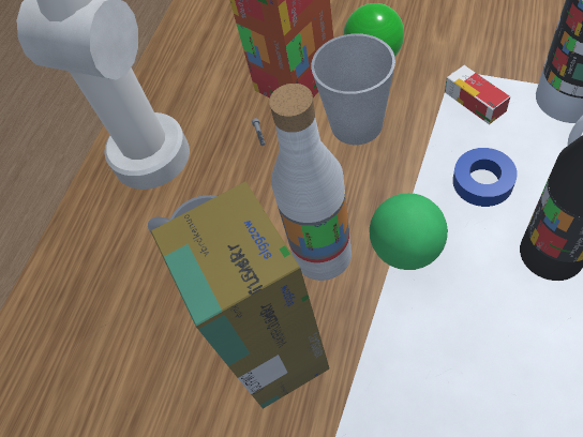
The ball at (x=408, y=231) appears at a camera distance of 0.502 metres.
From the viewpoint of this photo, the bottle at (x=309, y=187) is 0.437 metres away.
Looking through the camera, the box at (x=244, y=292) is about 0.334 metres away.
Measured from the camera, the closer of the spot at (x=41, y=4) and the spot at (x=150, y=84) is the spot at (x=41, y=4).
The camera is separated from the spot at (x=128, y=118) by 0.581 metres.
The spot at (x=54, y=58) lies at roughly 0.502 metres from the camera.
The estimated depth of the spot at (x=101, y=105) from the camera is 0.561 metres.
